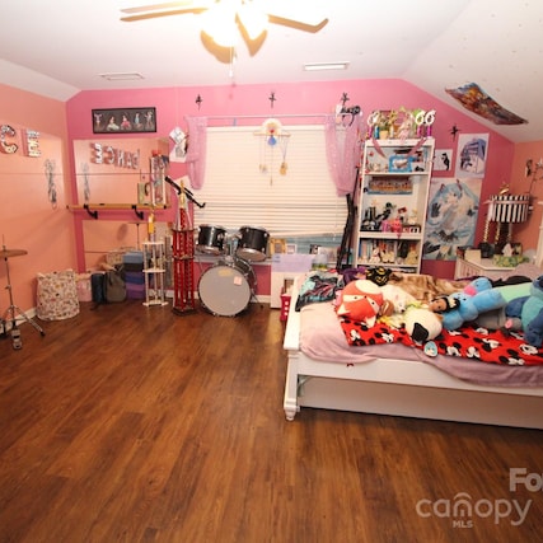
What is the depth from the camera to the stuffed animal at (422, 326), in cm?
226.8
